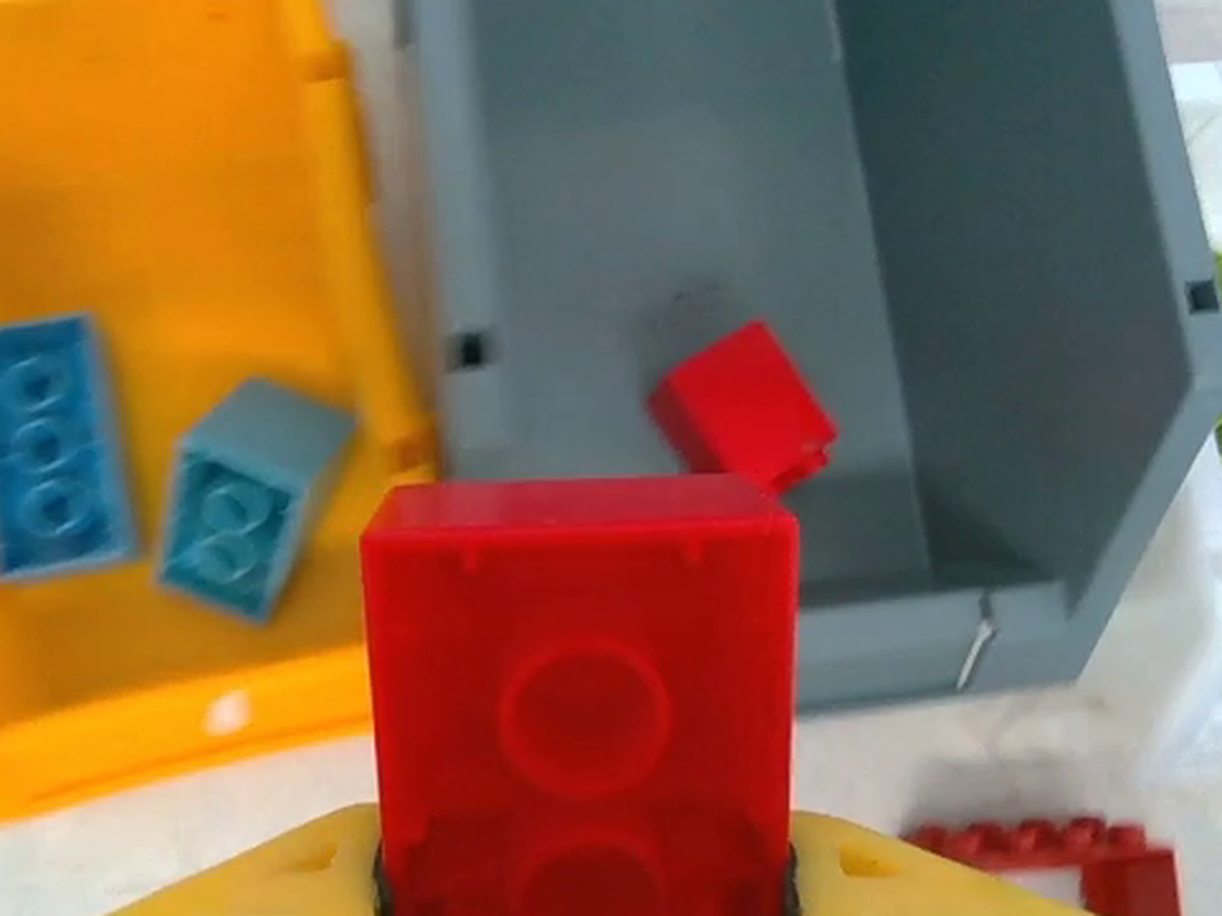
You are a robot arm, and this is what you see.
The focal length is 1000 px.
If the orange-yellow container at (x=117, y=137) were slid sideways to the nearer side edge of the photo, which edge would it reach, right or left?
Left

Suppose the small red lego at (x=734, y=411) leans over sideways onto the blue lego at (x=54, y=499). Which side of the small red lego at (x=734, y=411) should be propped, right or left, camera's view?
Left

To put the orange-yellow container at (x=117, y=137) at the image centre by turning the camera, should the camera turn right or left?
Left

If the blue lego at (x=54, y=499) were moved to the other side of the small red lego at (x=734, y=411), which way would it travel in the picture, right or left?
Right

